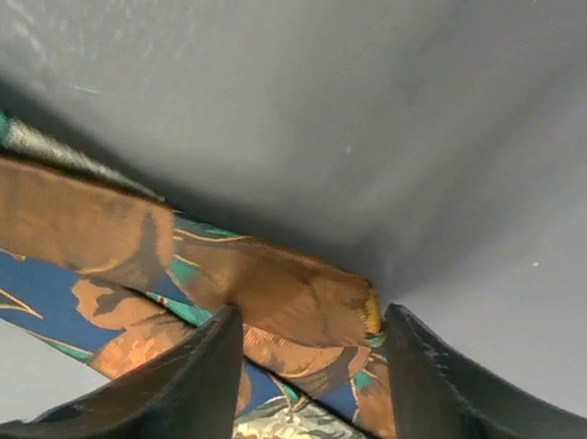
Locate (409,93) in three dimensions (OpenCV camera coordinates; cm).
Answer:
(2.8, -3.0, 12.1)

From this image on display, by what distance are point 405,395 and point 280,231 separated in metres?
0.056

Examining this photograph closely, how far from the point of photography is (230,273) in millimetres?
143

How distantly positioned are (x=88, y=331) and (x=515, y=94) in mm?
136

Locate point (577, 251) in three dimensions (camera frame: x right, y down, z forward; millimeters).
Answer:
(82, 9, 142)

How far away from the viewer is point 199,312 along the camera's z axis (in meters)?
0.155

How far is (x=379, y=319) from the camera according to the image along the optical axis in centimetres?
15.4

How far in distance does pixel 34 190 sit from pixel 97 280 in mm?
34

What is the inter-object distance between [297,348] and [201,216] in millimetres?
52

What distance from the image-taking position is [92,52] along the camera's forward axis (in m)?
0.121

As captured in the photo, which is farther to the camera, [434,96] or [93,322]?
[93,322]

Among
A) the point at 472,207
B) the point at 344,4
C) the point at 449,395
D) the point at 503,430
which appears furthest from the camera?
the point at 472,207

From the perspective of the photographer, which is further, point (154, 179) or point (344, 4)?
point (154, 179)

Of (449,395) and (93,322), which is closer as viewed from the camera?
(449,395)

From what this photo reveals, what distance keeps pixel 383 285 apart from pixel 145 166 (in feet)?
0.247

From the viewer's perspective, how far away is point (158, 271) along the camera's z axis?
0.144m

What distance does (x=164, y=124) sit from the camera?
0.423ft

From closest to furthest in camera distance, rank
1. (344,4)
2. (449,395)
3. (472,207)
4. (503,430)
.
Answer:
(503,430) < (449,395) < (344,4) < (472,207)

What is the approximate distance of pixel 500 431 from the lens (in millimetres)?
61

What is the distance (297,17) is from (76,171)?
64 millimetres

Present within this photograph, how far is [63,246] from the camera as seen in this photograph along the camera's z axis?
13.7cm

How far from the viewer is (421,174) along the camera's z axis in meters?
0.132

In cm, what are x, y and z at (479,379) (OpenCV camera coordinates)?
(3.4, 2.9, 9.0)
